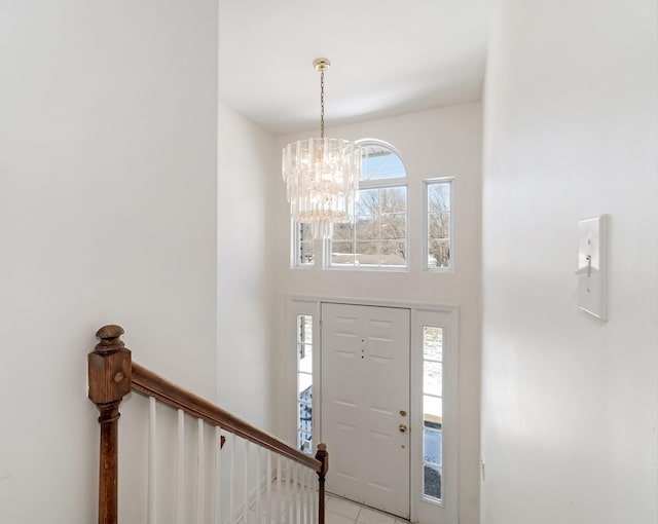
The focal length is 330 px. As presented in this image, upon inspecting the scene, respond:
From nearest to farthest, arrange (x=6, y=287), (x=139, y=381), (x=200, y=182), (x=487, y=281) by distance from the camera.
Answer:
(x=6, y=287) < (x=139, y=381) < (x=200, y=182) < (x=487, y=281)

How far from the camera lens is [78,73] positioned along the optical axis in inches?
31.3

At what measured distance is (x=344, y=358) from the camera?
344 centimetres

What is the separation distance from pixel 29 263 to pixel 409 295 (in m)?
2.85

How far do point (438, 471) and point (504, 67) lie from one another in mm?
3251

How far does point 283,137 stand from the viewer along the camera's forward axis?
3.70m

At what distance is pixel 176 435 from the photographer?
42.1 inches

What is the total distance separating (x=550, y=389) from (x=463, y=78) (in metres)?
2.54

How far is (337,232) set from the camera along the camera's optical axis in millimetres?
3590

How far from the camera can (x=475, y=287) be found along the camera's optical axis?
9.52 ft

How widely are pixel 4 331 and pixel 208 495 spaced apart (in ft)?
2.93

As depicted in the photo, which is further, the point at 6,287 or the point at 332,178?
the point at 332,178

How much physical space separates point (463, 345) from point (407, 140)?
198 centimetres

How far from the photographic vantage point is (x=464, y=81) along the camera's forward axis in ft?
8.36

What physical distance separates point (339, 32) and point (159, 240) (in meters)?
1.77

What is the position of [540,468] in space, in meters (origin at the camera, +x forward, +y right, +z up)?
(0.72, 0.46, -0.45)

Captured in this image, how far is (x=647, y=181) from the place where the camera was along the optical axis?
0.34 m

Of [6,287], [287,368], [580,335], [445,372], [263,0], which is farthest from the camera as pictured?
[287,368]

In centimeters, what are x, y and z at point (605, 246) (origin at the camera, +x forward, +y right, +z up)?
(43, 36, 2)

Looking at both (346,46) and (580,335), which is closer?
(580,335)

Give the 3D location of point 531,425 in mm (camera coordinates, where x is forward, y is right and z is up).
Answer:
(815, 501, -407)

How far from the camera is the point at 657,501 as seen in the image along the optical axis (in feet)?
1.00

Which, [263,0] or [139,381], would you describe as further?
[263,0]
